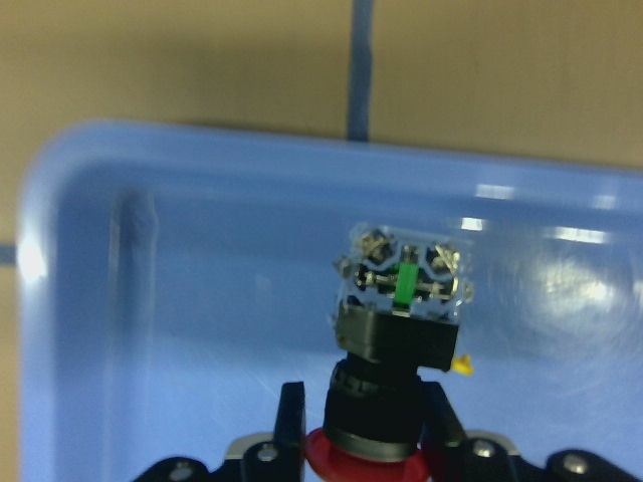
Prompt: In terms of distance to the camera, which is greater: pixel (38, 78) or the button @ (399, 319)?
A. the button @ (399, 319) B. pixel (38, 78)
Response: B. pixel (38, 78)

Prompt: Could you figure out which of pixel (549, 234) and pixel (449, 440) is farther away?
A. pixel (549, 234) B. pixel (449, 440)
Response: A. pixel (549, 234)

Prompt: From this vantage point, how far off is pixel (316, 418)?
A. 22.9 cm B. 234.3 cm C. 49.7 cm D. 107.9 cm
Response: A. 22.9 cm

